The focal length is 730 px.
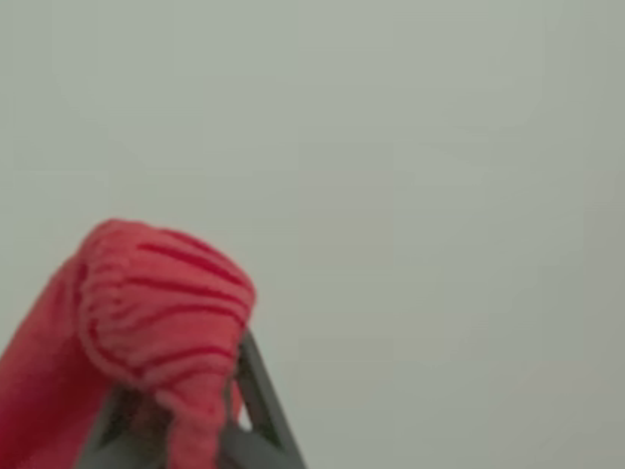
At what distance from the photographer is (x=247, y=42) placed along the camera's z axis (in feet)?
1.719

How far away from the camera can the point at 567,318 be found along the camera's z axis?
599 millimetres

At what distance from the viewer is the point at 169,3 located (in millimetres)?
501

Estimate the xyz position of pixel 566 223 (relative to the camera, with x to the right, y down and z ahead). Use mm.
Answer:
(196, -8, 605)

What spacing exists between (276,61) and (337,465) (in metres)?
0.324

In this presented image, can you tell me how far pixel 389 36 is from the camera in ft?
1.833

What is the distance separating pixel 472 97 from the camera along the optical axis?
0.590m

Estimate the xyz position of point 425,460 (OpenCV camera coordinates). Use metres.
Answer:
(0.093, 0.190, 0.617)

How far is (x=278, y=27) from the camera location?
530mm

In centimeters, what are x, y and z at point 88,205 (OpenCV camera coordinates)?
(-15.9, -2.2, 50.1)

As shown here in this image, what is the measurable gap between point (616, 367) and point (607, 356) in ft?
0.037

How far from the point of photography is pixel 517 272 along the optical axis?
0.607 m

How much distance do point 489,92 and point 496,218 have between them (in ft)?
0.324

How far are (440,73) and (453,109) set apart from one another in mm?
29

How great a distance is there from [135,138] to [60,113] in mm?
55

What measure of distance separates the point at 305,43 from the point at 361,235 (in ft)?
0.492

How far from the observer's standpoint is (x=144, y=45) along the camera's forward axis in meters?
0.500

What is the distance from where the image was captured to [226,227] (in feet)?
1.770
